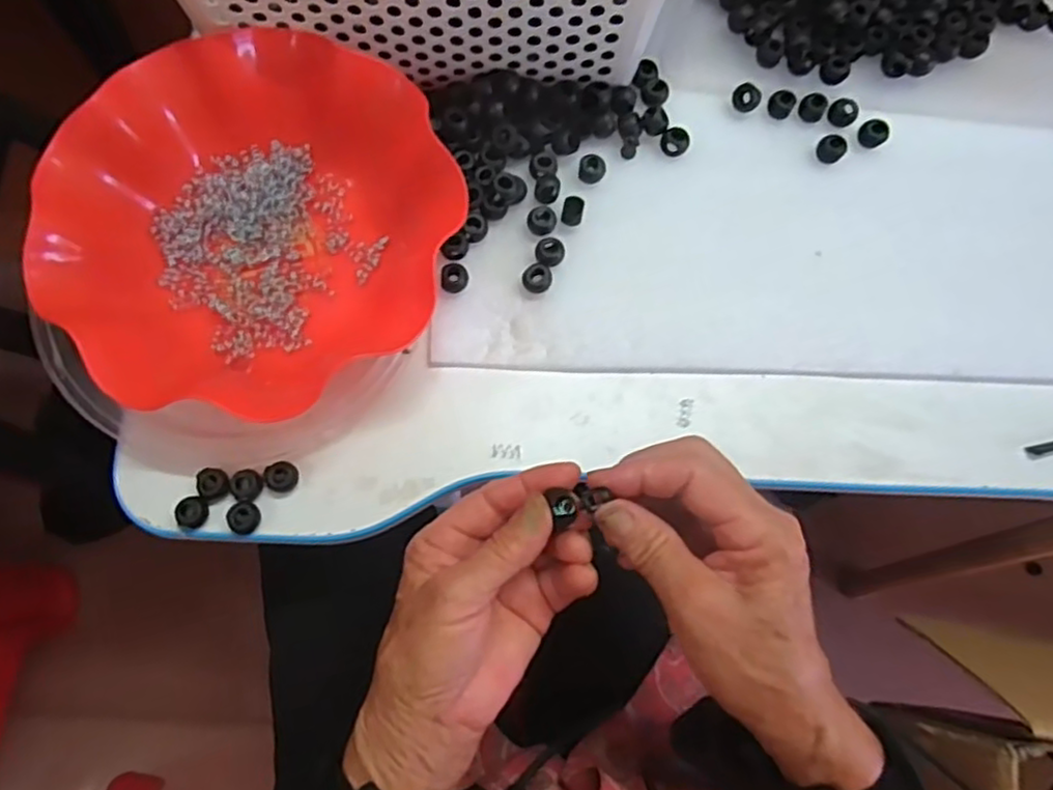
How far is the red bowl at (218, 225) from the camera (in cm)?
40.1
